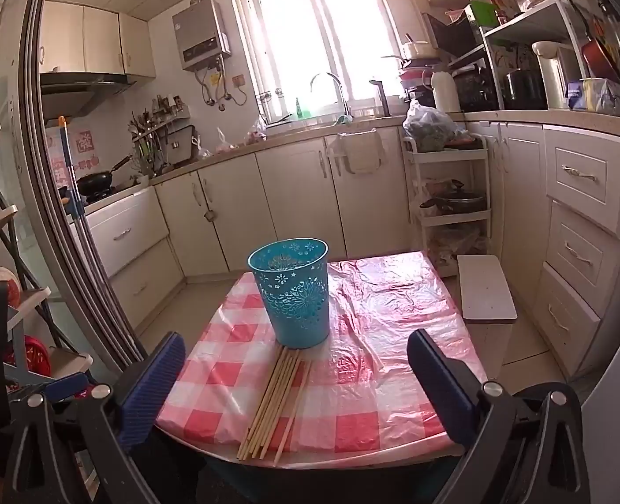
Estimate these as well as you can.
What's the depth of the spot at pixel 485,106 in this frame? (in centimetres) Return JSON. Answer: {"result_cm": 103.5}
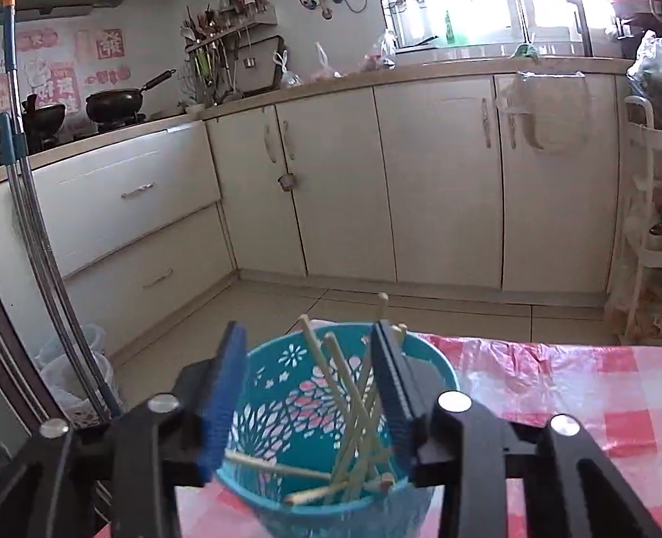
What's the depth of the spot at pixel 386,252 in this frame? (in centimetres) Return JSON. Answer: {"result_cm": 128.6}
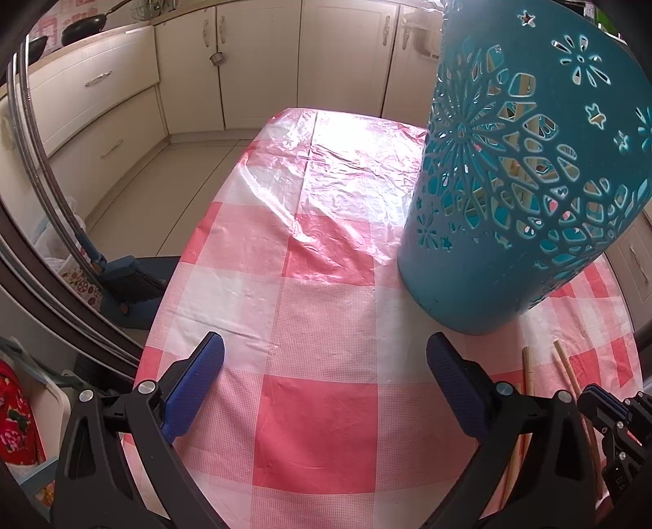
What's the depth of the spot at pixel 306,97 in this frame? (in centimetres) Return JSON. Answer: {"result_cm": 90.4}
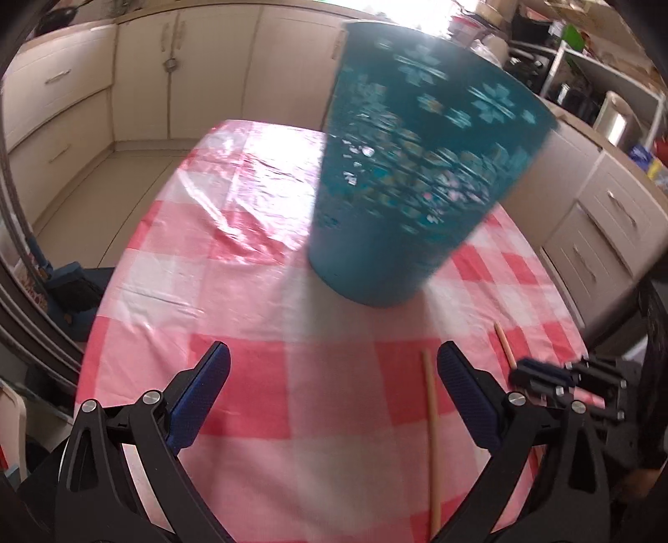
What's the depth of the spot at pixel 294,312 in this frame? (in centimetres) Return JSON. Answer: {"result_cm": 15.6}
